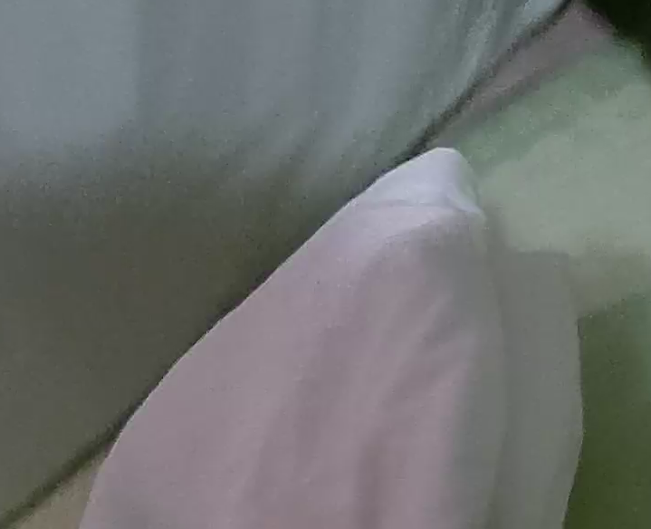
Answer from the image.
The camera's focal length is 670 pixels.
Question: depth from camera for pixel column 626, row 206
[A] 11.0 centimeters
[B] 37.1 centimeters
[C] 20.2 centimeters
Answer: [B] 37.1 centimeters

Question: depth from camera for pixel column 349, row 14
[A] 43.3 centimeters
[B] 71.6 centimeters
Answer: [A] 43.3 centimeters

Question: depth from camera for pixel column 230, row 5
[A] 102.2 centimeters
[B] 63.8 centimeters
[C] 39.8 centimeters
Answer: [C] 39.8 centimeters

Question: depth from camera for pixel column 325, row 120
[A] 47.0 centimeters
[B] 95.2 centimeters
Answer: [A] 47.0 centimeters

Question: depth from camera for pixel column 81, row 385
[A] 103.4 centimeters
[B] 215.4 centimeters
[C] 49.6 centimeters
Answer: [C] 49.6 centimeters

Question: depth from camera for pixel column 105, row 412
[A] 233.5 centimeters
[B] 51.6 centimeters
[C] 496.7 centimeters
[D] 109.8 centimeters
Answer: [B] 51.6 centimeters

